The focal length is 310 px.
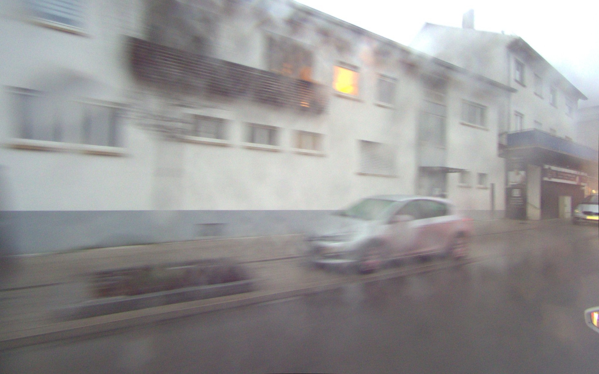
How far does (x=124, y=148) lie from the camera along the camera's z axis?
795cm

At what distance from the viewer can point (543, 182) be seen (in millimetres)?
18504

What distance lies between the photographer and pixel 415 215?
21.9 ft

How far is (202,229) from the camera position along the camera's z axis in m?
9.00

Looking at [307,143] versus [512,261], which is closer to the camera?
[307,143]

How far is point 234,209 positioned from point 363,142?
5895 mm

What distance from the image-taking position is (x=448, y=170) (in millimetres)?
15085

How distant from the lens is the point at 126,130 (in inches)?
314

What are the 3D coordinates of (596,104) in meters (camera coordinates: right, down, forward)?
(41.65, -11.49, 43.38)

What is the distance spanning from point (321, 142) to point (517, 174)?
12.8m

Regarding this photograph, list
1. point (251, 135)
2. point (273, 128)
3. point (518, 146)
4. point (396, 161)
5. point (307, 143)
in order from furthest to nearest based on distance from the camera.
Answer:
point (518, 146) > point (396, 161) > point (251, 135) > point (307, 143) > point (273, 128)

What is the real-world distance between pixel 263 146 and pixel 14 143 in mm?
6098

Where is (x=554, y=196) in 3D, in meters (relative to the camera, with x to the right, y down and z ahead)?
(16.06, 0.45, 19.51)

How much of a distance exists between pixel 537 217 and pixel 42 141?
2286cm

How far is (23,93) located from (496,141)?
20.9 meters

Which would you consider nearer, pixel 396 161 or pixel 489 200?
pixel 396 161

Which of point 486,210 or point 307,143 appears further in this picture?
point 486,210

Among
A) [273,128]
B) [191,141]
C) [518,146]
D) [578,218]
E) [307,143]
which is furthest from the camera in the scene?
[518,146]

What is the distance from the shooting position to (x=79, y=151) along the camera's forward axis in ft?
24.5

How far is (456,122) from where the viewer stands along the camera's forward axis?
15.4m

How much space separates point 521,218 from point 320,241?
15.7 meters

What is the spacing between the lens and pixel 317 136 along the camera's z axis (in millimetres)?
11255

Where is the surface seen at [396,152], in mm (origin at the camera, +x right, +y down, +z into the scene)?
(4100, -1534, 13218)
